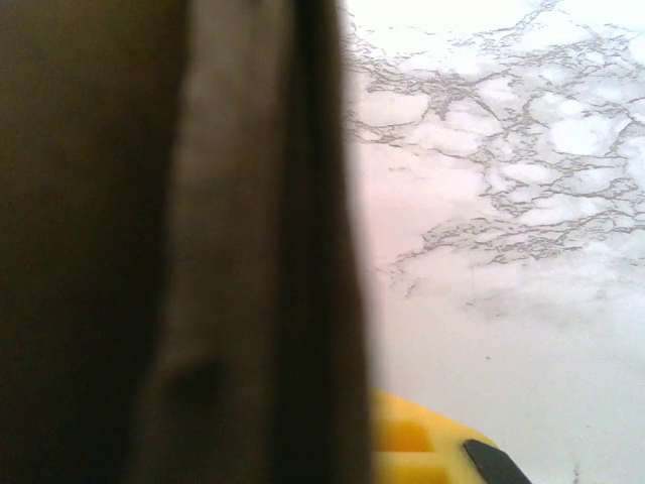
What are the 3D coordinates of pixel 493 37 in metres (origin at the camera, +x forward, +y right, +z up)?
(0.223, 0.097, 0.118)

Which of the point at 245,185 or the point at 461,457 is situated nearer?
the point at 461,457

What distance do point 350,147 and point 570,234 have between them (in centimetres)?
10.9

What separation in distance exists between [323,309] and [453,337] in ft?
0.18

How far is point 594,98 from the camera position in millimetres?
202

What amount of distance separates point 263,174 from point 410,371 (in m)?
0.12

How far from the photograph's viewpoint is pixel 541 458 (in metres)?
0.14

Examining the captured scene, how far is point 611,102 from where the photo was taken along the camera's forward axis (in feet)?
0.66

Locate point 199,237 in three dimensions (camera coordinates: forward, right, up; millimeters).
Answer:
(192, -60, 4)

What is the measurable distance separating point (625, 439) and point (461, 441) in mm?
123

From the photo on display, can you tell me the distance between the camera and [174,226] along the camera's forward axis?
19.5 centimetres

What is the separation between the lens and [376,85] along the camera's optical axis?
21.6 cm

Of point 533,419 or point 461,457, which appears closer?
point 461,457

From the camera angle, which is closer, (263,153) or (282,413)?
(282,413)

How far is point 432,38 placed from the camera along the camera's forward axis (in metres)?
0.23

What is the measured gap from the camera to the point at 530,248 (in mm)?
173

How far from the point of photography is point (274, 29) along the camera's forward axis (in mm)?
235
